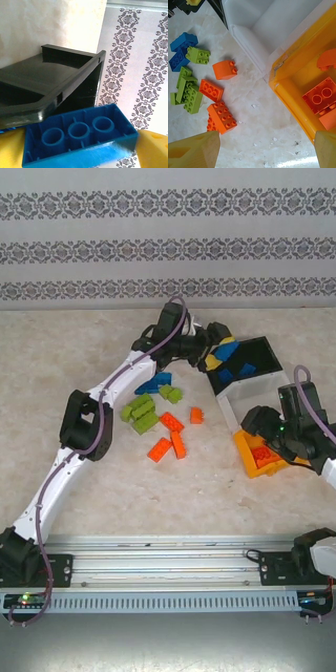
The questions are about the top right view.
Getting the fingertips onto the white bin @ 259,20 requires moving 1.2 cm left, 7.0 cm up and 20.9 cm forward.
The orange-yellow bin @ 294,101 is positioned to the gripper's right.
The depth of the orange-yellow bin @ 294,101 is 18.7 cm.
